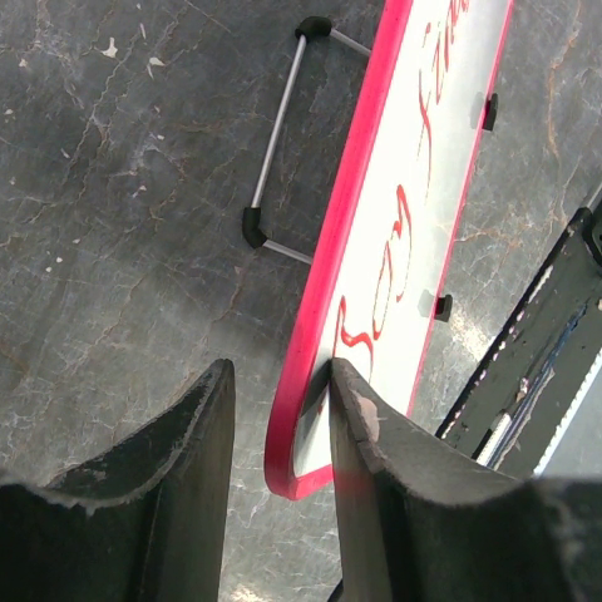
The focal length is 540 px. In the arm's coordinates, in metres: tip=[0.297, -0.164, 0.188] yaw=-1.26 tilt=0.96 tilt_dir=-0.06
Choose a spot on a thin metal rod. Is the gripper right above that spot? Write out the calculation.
Thin metal rod: pixel (302, 40)
Going straight down, the gripper lands at: (279, 370)
Gap right in the image: about 0.107 m
Gap up in the image: about 0.186 m
Image right, in the arm's axes = (cos(yaw), sin(yaw)) = (cos(-1.26), sin(-1.26)) = (0.306, -0.952)
Image up, in the arm's axes = (-sin(yaw), cos(yaw)) = (0.952, 0.306)
Move = gap right * image right + gap up * image up = 0.107 * (0.306, -0.952) + 0.186 * (0.952, 0.306) = (0.210, -0.045) m
New position = tip + move = (0.297, -0.164) + (0.210, -0.045) = (0.507, -0.209) m
Length of the move = sqrt(0.210^2 + (-0.045)^2) = 0.215 m
Lined up (within 0.02 m)? 0.215 >= 0.02, so no
